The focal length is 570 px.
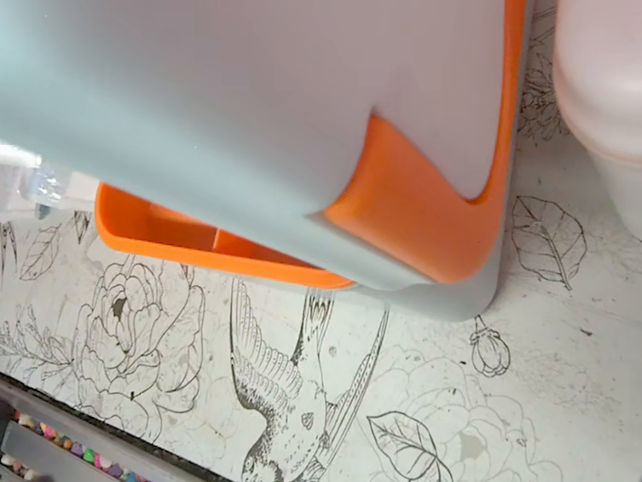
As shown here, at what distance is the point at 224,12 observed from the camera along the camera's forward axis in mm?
64

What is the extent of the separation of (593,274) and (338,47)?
22.8cm

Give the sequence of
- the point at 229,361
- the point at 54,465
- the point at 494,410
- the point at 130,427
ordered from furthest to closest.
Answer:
the point at 54,465 > the point at 130,427 > the point at 229,361 > the point at 494,410

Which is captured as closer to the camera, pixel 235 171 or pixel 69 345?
pixel 235 171

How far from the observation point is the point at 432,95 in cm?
11.2

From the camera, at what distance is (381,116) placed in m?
0.094

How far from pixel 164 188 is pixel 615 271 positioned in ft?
0.797

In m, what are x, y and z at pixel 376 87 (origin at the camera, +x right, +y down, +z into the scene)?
(0.009, -0.024, 0.093)

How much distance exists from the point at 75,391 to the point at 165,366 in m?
0.093

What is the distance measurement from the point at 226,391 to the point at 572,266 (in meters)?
0.218

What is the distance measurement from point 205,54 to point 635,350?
0.826 feet

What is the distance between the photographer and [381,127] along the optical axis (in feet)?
0.306

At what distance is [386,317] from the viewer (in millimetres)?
322

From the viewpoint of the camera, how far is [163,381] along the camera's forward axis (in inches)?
15.94

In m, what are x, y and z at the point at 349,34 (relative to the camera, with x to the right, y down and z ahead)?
(0.004, -0.030, 0.086)

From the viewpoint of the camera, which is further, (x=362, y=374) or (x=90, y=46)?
(x=362, y=374)

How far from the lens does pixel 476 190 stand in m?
0.136

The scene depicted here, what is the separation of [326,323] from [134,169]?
277 mm

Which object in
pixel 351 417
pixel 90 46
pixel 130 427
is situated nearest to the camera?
pixel 90 46

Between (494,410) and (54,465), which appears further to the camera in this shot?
(54,465)

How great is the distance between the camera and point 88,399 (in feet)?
1.444

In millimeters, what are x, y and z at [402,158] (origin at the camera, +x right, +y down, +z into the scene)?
(14, -14, 100)

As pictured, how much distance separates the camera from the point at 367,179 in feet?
0.305
